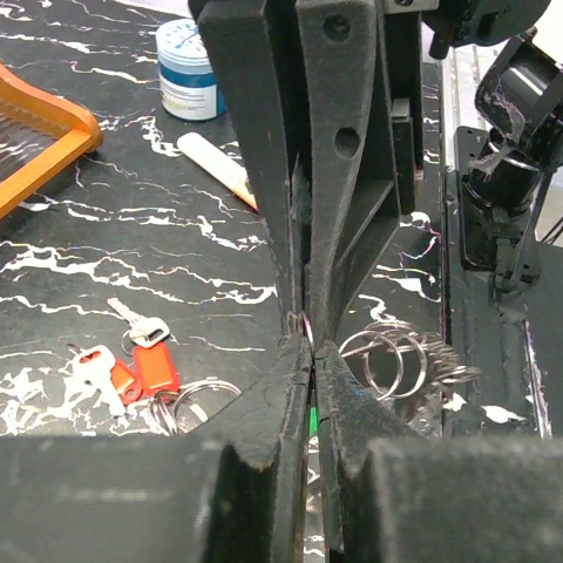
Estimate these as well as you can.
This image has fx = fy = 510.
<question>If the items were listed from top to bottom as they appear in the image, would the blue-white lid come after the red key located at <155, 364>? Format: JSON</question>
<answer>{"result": "no"}</answer>
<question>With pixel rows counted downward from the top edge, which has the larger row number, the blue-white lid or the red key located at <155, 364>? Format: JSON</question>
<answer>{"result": "the red key"}</answer>
